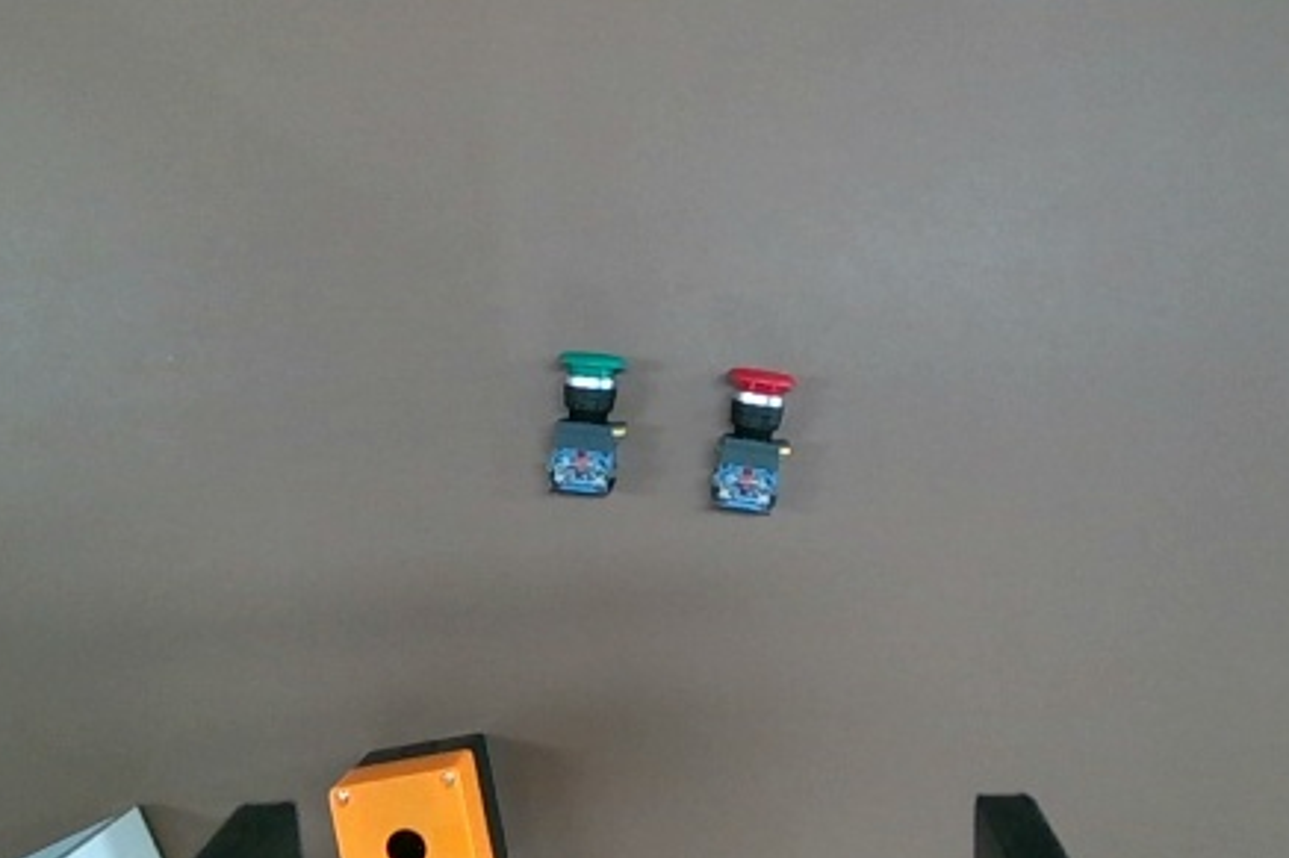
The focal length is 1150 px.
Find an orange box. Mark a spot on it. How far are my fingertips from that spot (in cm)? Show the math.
Where the fingertips would meet: pixel (639, 818), depth ≈ 16.4 cm
Orange box: pixel (417, 812), depth ≈ 60.7 cm
Forward = object depth - fingertip depth = 60.7 - 16.4 = 44.3 cm
Right of the fingertips ≈ -14.8 cm
Down from the fingertips ≈ 15.9 cm
Total distance = √(forward² + right² + down²) = √(44.3² + (-14.8)² + 15.9²) = 49.3 cm
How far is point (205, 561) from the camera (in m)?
0.670
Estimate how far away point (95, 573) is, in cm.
67.2
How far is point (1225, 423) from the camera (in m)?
0.645
